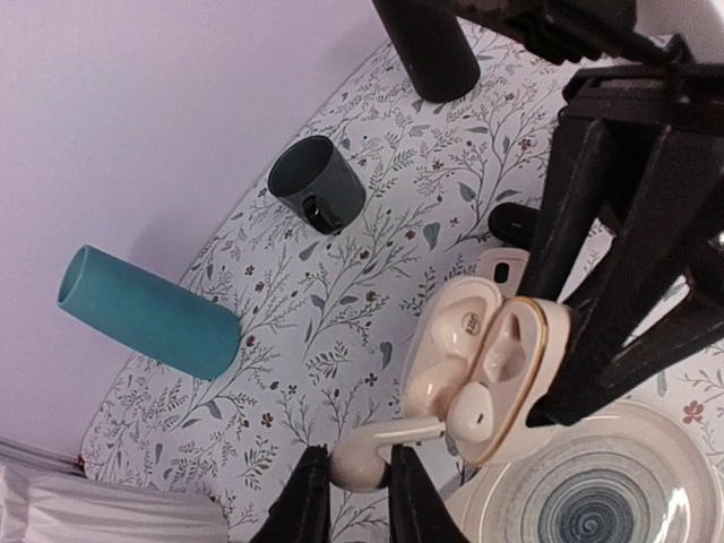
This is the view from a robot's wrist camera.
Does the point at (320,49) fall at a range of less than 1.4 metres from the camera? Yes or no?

yes

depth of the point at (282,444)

Its depth is about 36.1 centimetres.

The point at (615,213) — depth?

The depth is 10.5 centimetres.

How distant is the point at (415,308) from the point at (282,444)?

About 19.3 centimetres.

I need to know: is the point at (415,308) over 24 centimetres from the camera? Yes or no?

yes

